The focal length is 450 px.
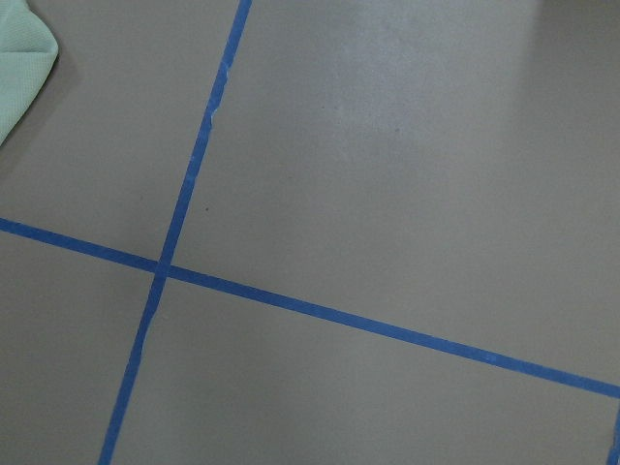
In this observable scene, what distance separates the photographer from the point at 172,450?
1.171 ft

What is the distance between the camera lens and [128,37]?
0.380 metres

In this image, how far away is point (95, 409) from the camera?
35.7 cm

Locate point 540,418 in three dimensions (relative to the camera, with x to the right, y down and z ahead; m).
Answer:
(0.188, 0.155, 0.367)

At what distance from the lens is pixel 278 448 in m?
0.360

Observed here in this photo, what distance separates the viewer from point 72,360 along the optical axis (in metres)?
0.359

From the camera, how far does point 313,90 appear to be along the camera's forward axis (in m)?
0.381

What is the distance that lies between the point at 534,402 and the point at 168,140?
37.3 cm

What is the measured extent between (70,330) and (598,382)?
0.435 metres

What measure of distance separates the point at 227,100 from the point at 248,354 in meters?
0.212

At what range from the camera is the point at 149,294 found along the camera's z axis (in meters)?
0.365

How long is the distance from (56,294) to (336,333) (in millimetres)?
230

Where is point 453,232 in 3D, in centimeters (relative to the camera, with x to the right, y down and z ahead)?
(12.0, 0.1, 37.6)

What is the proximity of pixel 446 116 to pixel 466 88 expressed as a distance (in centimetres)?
3.1

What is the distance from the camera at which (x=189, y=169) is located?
0.373 m

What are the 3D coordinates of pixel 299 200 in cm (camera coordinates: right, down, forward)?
(-0.9, -2.6, 37.4)

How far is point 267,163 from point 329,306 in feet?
0.427

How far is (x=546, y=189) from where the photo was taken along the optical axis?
14.98 inches
